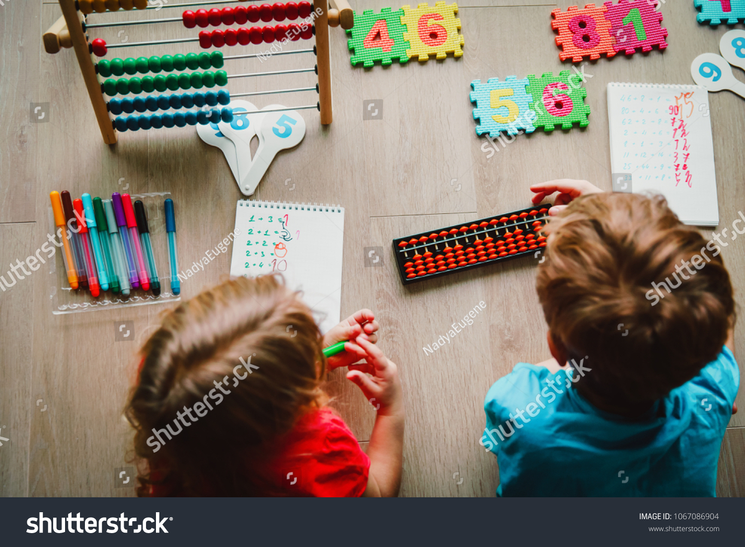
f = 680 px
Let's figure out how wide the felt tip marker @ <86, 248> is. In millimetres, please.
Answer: 11 millimetres
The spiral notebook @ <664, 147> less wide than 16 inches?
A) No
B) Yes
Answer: B
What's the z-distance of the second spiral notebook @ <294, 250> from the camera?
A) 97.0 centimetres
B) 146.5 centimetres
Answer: A
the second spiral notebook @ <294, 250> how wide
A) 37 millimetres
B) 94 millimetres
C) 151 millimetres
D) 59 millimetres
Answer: C
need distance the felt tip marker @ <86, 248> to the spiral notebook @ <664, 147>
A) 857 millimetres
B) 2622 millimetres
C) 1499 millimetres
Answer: A
